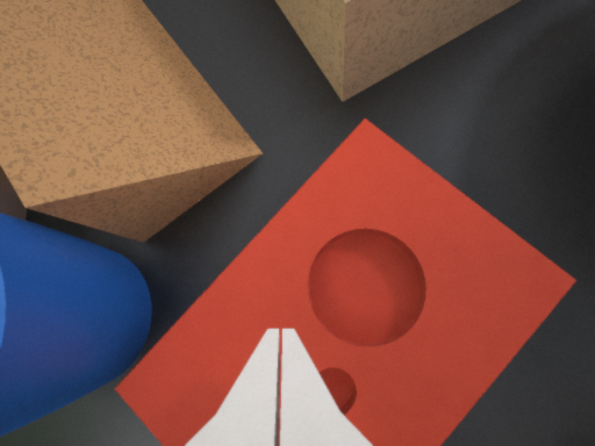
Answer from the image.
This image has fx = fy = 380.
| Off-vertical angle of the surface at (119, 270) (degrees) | 5 degrees |
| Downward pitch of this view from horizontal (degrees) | 77 degrees |
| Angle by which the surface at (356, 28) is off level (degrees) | 90 degrees |
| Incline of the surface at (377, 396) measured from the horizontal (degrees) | 0 degrees |
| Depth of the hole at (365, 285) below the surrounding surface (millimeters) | 10 mm |
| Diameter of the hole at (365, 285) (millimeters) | 40 mm |
